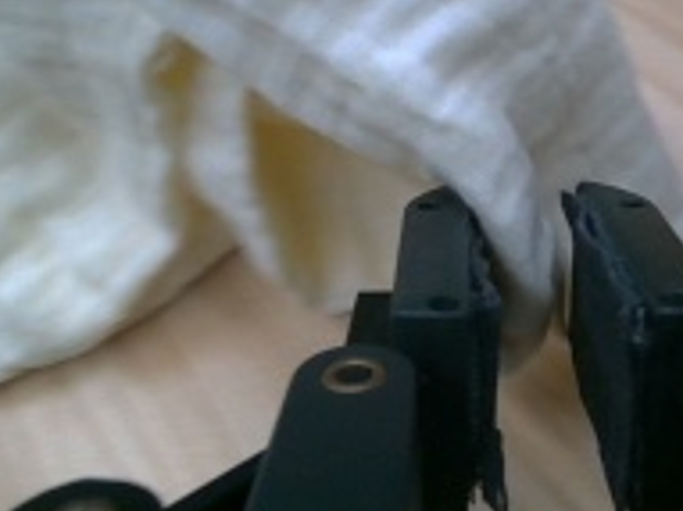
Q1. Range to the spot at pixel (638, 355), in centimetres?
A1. 7.0

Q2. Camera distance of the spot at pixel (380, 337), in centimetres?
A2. 8.3

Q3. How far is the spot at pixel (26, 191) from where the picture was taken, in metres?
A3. 0.168

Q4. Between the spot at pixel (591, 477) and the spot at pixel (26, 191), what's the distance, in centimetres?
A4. 12.3

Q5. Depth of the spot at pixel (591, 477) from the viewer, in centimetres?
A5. 12.5

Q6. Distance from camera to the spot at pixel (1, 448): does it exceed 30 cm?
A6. No

